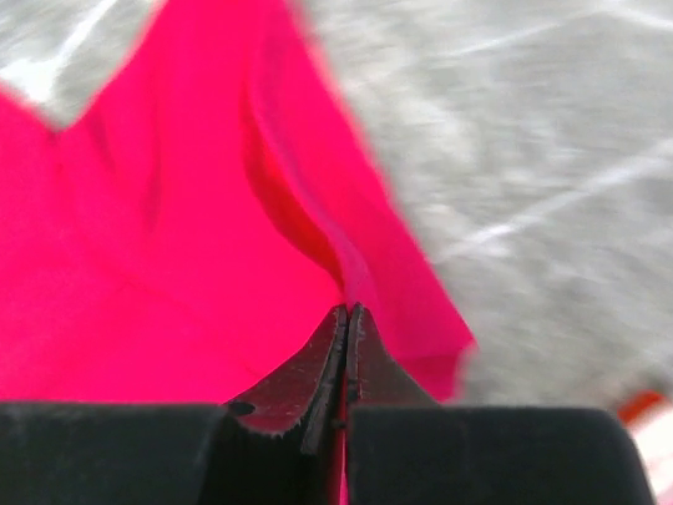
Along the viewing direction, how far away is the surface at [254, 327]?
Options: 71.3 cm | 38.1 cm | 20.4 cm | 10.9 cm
20.4 cm
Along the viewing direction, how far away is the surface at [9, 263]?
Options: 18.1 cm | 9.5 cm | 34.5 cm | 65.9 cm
18.1 cm
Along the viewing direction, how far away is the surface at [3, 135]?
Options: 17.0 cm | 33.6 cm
17.0 cm
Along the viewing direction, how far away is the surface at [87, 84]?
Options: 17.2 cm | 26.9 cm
17.2 cm
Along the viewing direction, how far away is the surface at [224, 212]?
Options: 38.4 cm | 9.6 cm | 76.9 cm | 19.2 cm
19.2 cm
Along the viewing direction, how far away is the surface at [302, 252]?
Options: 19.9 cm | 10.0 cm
19.9 cm
